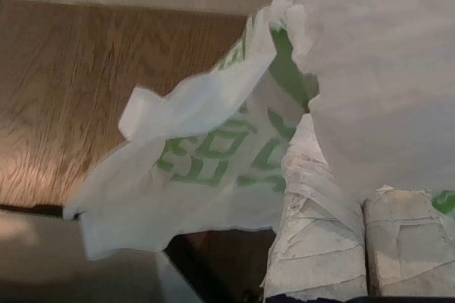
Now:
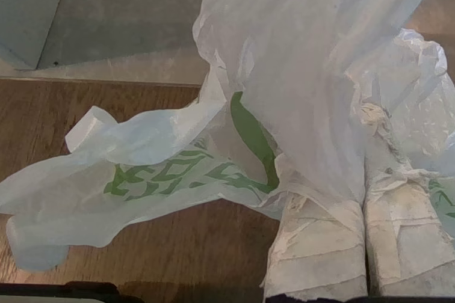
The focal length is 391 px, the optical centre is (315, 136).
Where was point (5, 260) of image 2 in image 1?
[57, 178]
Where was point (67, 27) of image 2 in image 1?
out of view
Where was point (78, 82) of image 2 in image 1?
[115, 6]
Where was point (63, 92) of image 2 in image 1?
[101, 17]
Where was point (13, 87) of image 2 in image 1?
[53, 10]
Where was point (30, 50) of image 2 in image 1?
out of view
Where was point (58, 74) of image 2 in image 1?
out of view
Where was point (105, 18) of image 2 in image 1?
out of view
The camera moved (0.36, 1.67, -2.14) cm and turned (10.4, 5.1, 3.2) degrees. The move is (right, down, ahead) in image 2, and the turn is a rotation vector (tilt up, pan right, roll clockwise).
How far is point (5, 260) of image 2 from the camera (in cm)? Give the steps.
Match in image 1: (57, 178)
Lens distortion: small
With the camera's turn undone = (57, 178) rotated by (-10.4, -5.1, -3.2) degrees = (-4, 275)
Disparity in y = 275 − 260 = 15 px
Pixels from centre = 275 − 136 = 139 px
Depth = (focal length × move down − pixels from centre × move ahead) ÷ disparity = (391 × 1.67 − 139 × (-2.14)) ÷ 15 = (652.97 − (-297.46)) ÷ 15 = 950.43 ÷ 15 = 63.4 cm
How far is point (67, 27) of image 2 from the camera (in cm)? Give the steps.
Match in image 1: out of view, so can't triangulate
Depth ≈ 80.4 cm
